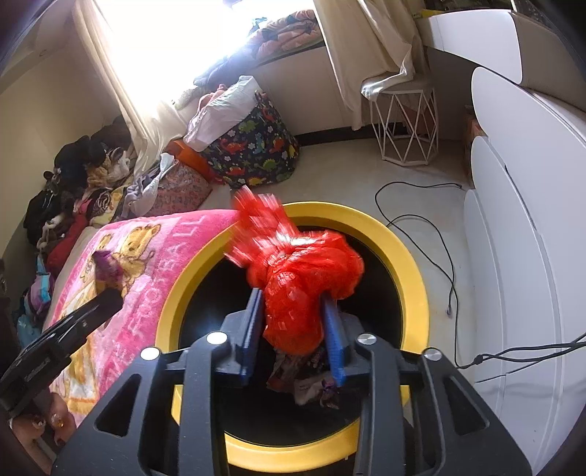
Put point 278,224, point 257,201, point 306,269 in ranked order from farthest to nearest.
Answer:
point 257,201 > point 278,224 > point 306,269

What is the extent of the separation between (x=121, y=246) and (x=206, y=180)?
1273mm

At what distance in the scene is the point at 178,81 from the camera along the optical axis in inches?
56.77

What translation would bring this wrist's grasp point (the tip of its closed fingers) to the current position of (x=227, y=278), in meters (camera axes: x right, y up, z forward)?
(-0.085, -0.013, 0.152)

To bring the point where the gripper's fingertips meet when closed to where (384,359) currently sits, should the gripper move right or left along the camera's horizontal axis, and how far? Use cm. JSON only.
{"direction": "right", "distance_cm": 3.1}

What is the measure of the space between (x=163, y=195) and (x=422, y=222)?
143.7cm

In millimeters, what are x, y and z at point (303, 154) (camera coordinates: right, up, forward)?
(78, 555, 1386)

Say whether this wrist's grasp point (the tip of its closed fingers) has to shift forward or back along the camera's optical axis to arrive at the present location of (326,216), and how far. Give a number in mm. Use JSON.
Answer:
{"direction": "forward", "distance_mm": 106}

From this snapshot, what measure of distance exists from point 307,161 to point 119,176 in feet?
4.820

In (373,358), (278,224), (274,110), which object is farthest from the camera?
(274,110)

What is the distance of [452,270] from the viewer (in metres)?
0.600

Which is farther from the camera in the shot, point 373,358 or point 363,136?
point 363,136

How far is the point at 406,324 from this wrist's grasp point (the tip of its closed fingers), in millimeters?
84

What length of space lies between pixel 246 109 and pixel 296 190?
1.663ft

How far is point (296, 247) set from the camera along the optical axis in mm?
124

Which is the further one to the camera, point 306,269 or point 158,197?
point 158,197

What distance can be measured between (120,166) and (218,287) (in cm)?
176.2

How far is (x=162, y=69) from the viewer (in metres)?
1.278

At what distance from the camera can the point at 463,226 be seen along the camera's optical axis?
66.7 cm

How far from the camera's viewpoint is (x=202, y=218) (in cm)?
38.2

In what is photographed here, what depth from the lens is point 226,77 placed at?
1.070 meters

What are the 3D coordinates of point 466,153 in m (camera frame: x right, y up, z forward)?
(0.782, 0.389, 0.720)

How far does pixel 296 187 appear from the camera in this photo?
1195 mm

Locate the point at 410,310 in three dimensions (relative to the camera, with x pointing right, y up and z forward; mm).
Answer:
(86, -51, 141)

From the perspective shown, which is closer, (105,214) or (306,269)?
(306,269)

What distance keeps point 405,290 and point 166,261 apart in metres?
0.347

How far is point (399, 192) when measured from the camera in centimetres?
90.3
